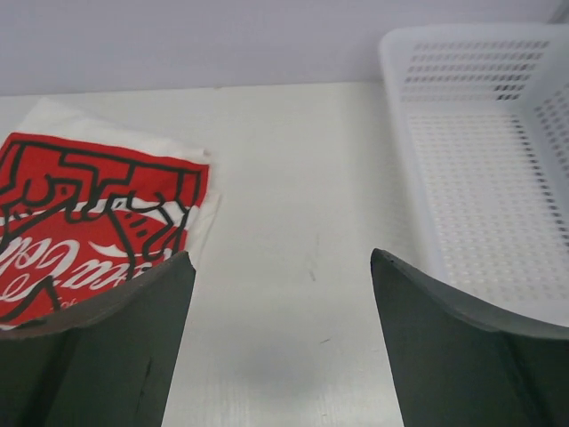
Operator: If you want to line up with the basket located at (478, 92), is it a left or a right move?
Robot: I'm going with right.
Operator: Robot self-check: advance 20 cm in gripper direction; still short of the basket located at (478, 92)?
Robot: Yes.
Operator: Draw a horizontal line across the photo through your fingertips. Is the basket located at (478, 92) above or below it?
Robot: The basket located at (478, 92) appears above the fingertips in the photo.
